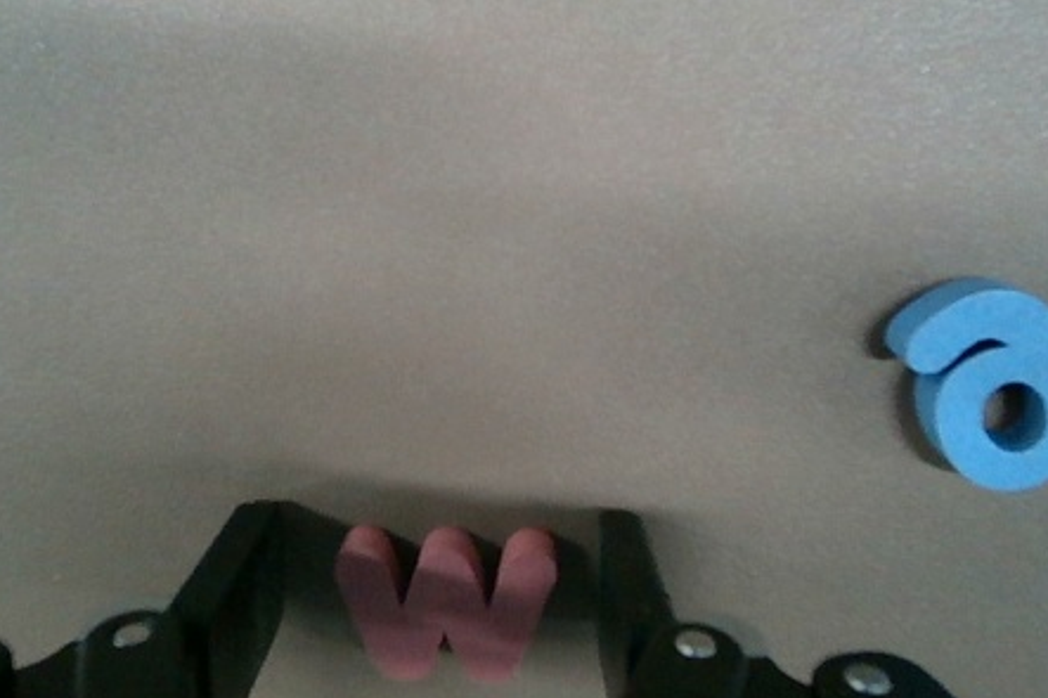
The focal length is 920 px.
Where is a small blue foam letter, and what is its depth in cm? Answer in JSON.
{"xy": [975, 337], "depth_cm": 13.7}
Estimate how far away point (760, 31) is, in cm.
13.7
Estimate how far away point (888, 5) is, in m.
0.14
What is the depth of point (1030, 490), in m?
0.15
